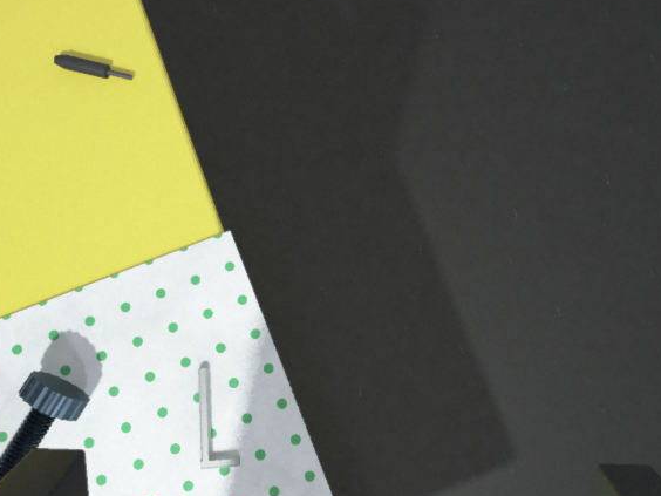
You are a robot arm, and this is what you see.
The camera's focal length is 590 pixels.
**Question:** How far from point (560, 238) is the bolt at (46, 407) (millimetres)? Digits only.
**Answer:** 1093

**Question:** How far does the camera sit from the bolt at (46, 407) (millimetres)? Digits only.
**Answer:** 343

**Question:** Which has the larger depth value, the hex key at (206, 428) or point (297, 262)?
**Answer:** point (297, 262)

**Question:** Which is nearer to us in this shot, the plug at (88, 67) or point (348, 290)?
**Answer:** plug at (88, 67)

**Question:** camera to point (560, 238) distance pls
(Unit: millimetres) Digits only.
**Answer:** 1217

